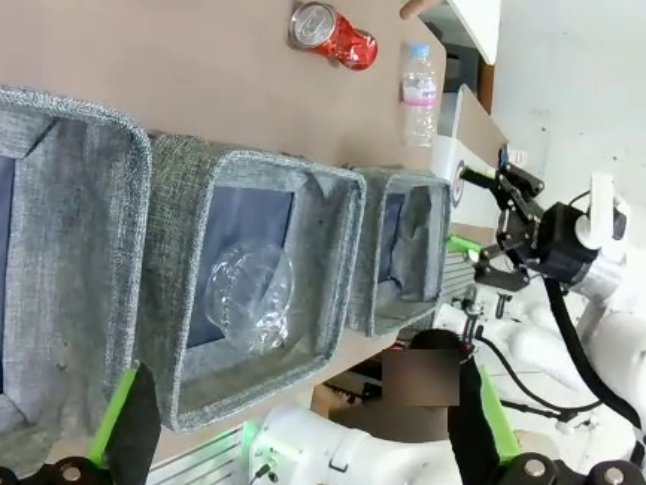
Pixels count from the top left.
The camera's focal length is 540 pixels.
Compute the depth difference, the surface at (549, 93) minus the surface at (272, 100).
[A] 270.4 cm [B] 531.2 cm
A
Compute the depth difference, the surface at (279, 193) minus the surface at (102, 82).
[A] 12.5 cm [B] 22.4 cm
B
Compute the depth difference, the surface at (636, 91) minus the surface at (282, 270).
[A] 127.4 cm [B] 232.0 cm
B
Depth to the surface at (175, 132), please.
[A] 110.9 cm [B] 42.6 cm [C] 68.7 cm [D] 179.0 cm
B
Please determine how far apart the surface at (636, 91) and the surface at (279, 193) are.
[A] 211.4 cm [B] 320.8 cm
B
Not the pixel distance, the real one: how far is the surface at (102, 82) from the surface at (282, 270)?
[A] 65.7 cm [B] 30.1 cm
B
